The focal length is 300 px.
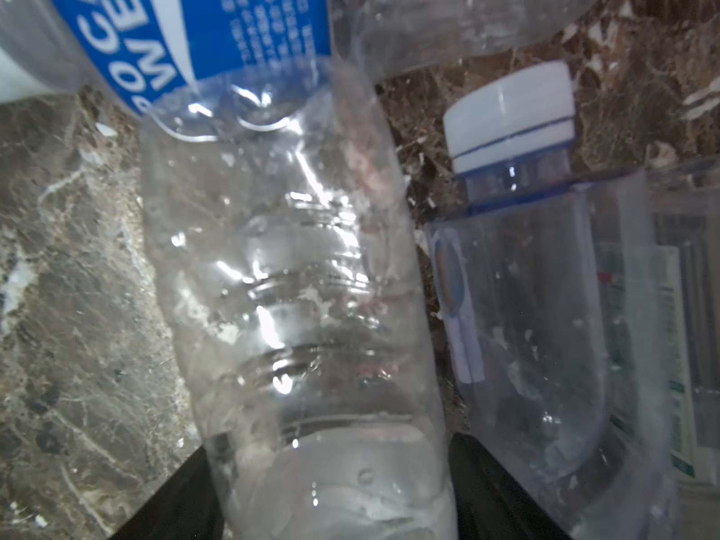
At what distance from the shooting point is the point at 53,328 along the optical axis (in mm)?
104

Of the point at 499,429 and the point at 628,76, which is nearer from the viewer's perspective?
the point at 499,429

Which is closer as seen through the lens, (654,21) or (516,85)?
(516,85)

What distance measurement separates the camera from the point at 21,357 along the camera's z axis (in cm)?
10.3

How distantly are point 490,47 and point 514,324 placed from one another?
0.096 meters

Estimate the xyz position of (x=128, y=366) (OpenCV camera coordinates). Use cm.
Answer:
(-9.0, 3.5, 11.0)

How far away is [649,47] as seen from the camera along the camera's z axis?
0.127m

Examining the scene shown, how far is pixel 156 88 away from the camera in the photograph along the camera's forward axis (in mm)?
66

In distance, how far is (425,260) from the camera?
12.0 cm

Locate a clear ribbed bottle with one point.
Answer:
(298, 303)

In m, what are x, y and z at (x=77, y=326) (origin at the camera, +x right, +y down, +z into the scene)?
(-0.106, 0.020, 0.105)

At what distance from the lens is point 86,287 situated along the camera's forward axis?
0.104 meters

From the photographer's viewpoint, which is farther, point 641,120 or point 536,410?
point 641,120

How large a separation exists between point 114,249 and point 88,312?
0.082 feet

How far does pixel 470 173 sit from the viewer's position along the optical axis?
3.42 inches

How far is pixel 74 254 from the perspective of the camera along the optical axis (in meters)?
0.102

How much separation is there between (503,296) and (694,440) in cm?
7.5

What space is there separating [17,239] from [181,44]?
3.92 inches
